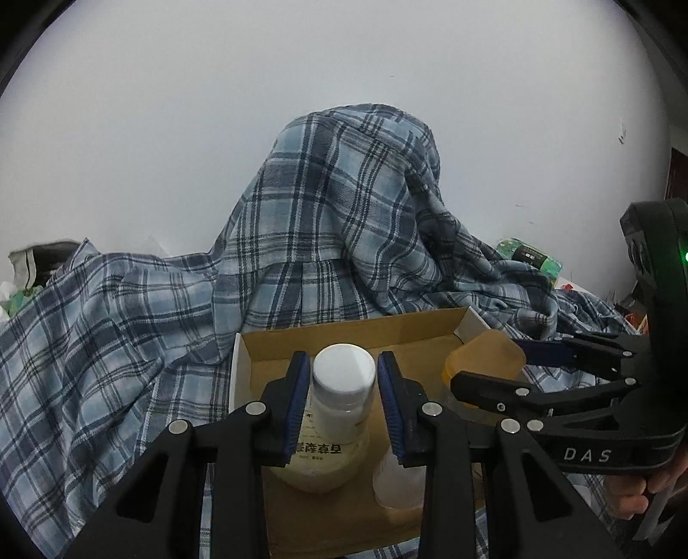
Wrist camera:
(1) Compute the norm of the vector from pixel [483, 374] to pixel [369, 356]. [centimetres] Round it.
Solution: ~8 centimetres.
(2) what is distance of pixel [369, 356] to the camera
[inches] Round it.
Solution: ~5 inches.
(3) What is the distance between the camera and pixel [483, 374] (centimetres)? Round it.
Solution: ~14 centimetres.
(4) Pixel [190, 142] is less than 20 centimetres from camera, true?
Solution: Nope.
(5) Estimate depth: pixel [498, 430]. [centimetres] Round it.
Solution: ~6 centimetres.
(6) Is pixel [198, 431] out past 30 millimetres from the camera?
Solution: Yep.
